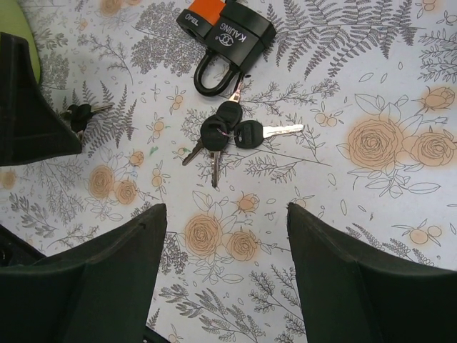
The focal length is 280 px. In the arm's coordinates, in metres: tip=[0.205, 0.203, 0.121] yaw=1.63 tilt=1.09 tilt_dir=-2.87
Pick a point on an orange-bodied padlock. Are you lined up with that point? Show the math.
Orange-bodied padlock: pixel (197, 19)
Going straight down, the gripper lands at: (274, 216)
Offset right in the image: about -0.066 m
Offset up in the image: about 0.195 m
Image right, in the arm's axes = (cos(yaw), sin(yaw)) = (cos(1.63), sin(1.63)) = (-0.059, 0.998)
Image up, in the arm's axes = (-sin(yaw), cos(yaw)) = (-0.998, -0.059)
Move = offset right * image right + offset up * image up = -0.066 * (-0.059, 0.998) + 0.195 * (-0.998, -0.059) = (-0.191, -0.077) m
New position = tip + move = (0.205, 0.203) + (-0.191, -0.077) = (0.014, 0.126) m
Distance to move = sqrt((-0.191)^2 + (-0.077)^2) = 0.206 m
Lined up (within 0.02 m)? 0.206 >= 0.02, so no
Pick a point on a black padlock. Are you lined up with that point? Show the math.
Black padlock: pixel (241, 33)
Going straight down, the gripper lands at: (274, 216)
Offset right in the image: about -0.019 m
Offset up in the image: about 0.165 m
Image right, in the arm's axes = (cos(yaw), sin(yaw)) = (cos(1.63), sin(1.63)) = (-0.059, 0.998)
Image up, in the arm's axes = (-sin(yaw), cos(yaw)) = (-0.998, -0.059)
Move = offset right * image right + offset up * image up = -0.019 * (-0.059, 0.998) + 0.165 * (-0.998, -0.059) = (-0.164, -0.029) m
New position = tip + move = (0.205, 0.203) + (-0.164, -0.029) = (0.041, 0.174) m
Distance to move = sqrt((-0.164)^2 + (-0.029)^2) = 0.167 m
Lined up (within 0.02 m)? 0.167 >= 0.02, so no
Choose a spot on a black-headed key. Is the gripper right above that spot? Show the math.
Black-headed key: pixel (215, 141)
Going straight down, the gripper lands at: (274, 216)
Offset right in the image: about -0.051 m
Offset up in the image: about 0.070 m
Image right, in the arm's axes = (cos(yaw), sin(yaw)) = (cos(1.63), sin(1.63)) = (-0.059, 0.998)
Image up, in the arm's axes = (-sin(yaw), cos(yaw)) = (-0.998, -0.059)
Move = offset right * image right + offset up * image up = -0.051 * (-0.059, 0.998) + 0.070 * (-0.998, -0.059) = (-0.067, -0.055) m
New position = tip + move = (0.205, 0.203) + (-0.067, -0.055) = (0.138, 0.148) m
Distance to move = sqrt((-0.067)^2 + (-0.055)^2) = 0.087 m
Lined up (within 0.02 m)? 0.087 >= 0.02, so no
